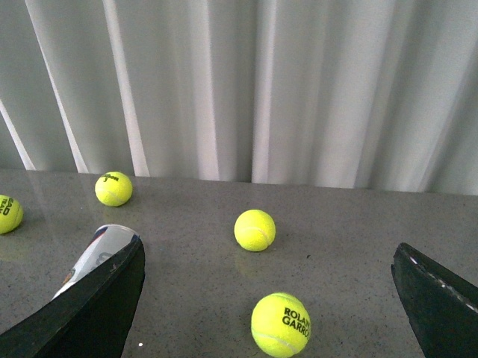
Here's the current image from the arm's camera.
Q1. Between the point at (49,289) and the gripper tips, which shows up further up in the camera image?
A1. In the camera image, the gripper tips appear further up.

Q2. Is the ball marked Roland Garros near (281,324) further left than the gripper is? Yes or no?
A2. No.

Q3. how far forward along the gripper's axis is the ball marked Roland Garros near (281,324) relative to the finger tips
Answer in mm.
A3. The ball marked Roland Garros near (281,324) is 114 mm ahead.

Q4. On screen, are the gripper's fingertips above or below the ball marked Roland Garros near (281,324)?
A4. The gripper's fingertips appear above the ball marked Roland Garros near (281,324) in the frame.

